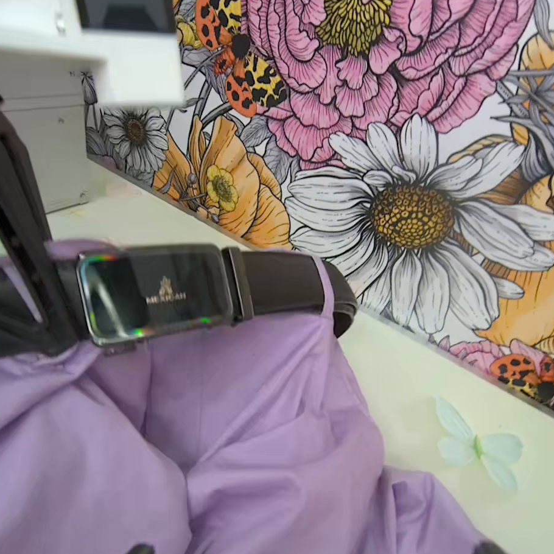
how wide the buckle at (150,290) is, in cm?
3.9 centimetres.
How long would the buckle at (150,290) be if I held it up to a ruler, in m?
0.073 metres.
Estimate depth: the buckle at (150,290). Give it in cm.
18.9 centimetres.
